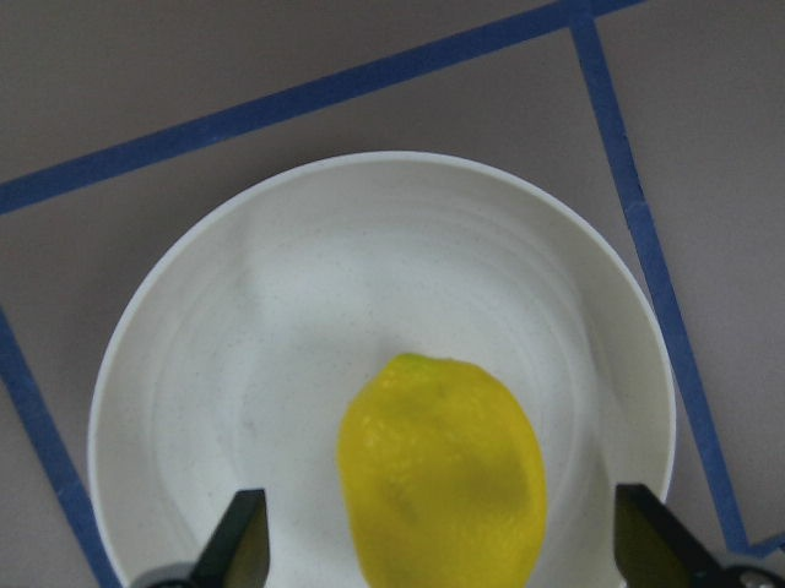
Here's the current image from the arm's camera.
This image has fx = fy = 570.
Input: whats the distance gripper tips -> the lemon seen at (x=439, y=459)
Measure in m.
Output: approximately 0.011 metres
